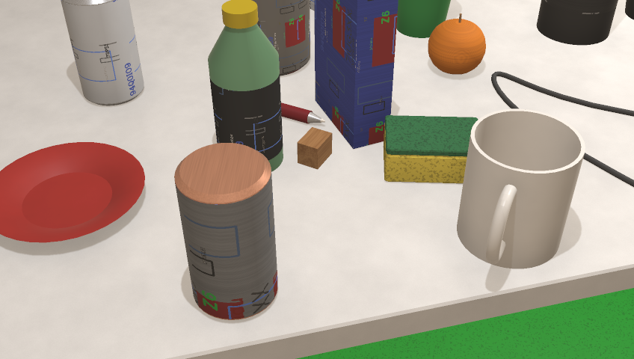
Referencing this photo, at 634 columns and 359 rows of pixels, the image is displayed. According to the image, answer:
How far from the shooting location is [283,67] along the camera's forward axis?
821 millimetres

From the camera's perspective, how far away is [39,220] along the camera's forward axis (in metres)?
0.635

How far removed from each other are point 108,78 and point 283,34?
7.57 inches

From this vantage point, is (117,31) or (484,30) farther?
(484,30)

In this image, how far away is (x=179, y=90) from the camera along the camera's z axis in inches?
31.90

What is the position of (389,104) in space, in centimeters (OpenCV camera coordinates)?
(7.0, -7.2, 70.4)

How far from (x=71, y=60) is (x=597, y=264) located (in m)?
0.622

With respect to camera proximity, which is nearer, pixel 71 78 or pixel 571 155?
pixel 571 155

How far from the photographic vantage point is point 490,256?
1.782 feet

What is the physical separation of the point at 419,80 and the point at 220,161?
0.382 m

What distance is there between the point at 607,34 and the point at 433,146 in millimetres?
374

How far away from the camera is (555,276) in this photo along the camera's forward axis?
0.583 metres

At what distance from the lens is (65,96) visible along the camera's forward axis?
0.802 m

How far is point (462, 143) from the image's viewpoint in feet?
2.169

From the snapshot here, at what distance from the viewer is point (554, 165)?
605 mm

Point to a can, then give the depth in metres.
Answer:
(229,229), 0.489 metres

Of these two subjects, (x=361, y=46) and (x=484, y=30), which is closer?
(x=361, y=46)

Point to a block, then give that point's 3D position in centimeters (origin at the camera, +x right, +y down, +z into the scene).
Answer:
[314,148], at (-0.2, -2.9, 68.2)

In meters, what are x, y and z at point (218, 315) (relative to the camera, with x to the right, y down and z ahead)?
(-0.073, 0.102, 0.544)
